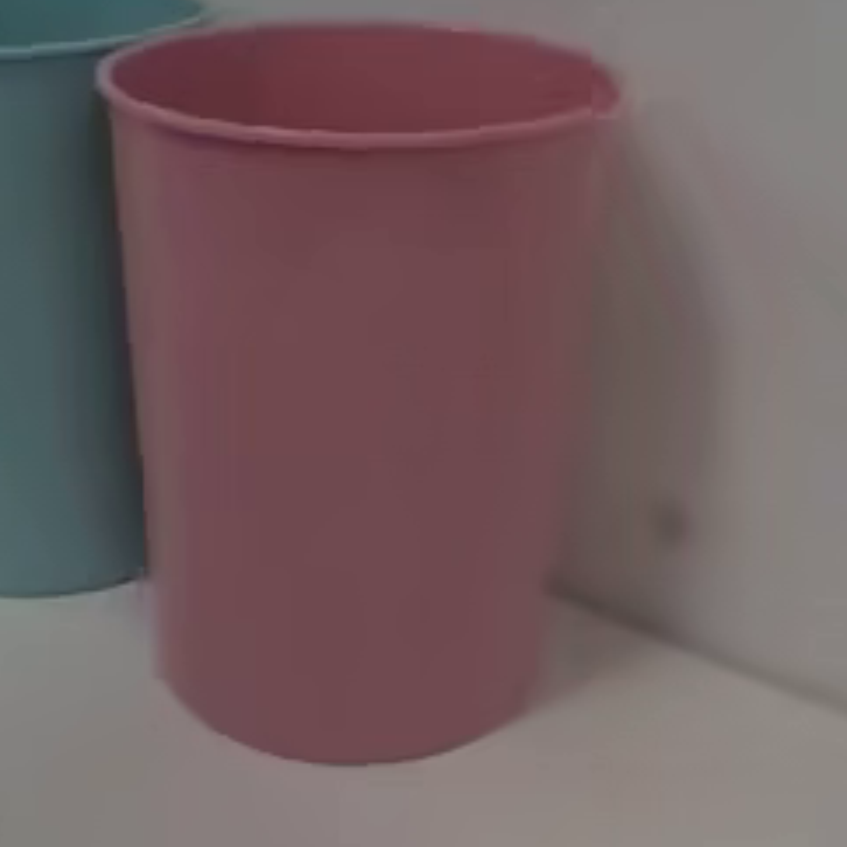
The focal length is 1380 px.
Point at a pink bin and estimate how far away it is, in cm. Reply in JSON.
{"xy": [355, 313], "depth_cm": 39.4}
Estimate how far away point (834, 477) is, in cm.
48.2
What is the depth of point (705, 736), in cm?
49.7
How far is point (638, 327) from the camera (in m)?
0.51
